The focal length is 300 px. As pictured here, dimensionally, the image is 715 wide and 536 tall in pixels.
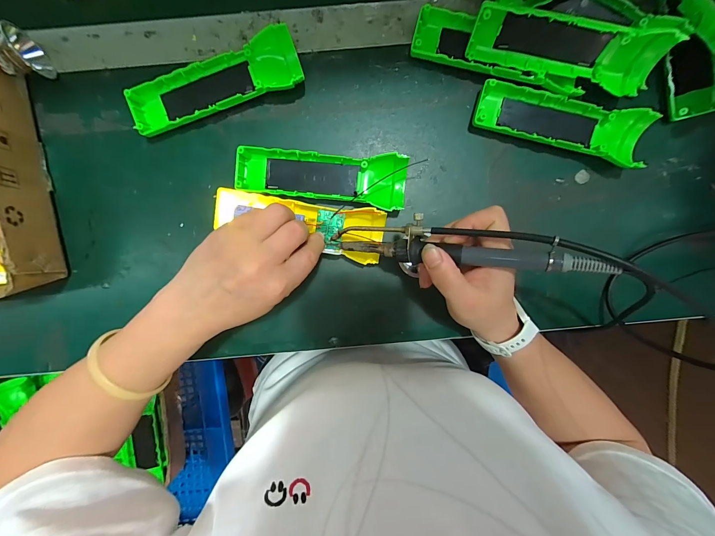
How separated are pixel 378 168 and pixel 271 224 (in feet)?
0.441

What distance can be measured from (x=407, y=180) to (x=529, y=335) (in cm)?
18.3

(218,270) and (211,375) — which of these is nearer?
(218,270)

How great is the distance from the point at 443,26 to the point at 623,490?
1.385 feet

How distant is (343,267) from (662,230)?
339mm

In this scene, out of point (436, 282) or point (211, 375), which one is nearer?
point (436, 282)

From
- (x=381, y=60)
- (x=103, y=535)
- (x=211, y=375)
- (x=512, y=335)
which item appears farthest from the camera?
(x=211, y=375)

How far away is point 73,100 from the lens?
0.979 feet

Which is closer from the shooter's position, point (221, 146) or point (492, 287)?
point (492, 287)

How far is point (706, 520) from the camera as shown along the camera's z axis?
219mm

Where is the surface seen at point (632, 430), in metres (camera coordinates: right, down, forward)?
(0.261, 0.154, 0.288)

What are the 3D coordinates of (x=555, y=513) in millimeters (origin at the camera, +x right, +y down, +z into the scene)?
(116, 145, 179)

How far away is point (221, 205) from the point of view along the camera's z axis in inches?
11.46

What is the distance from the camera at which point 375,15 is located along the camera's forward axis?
0.296 meters

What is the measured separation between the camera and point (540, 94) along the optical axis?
289 mm

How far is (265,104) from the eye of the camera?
0.300 meters

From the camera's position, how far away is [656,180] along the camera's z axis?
1.013ft

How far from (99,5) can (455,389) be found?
51.8cm

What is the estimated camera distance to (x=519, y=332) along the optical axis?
0.869ft

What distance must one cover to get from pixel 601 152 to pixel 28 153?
538mm

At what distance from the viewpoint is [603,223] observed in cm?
31.6

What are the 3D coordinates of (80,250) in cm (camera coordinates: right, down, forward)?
(-28.5, -1.8, 31.2)

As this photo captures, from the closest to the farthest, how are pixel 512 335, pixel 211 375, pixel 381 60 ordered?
pixel 512 335
pixel 381 60
pixel 211 375
